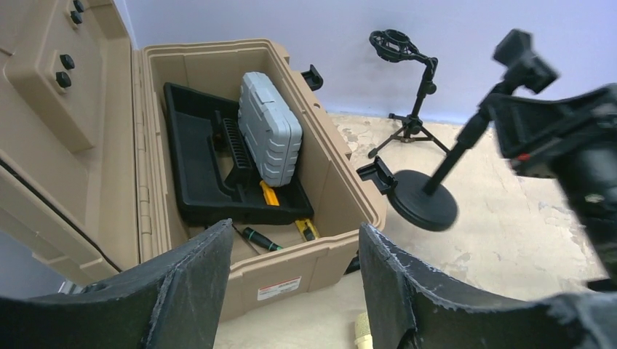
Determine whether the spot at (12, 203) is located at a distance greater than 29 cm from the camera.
no
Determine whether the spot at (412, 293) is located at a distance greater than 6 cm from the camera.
yes
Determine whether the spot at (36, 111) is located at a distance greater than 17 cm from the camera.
yes
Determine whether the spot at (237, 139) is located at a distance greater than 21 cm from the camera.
yes
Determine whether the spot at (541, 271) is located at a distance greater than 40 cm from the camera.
yes
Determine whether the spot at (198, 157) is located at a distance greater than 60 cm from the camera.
no
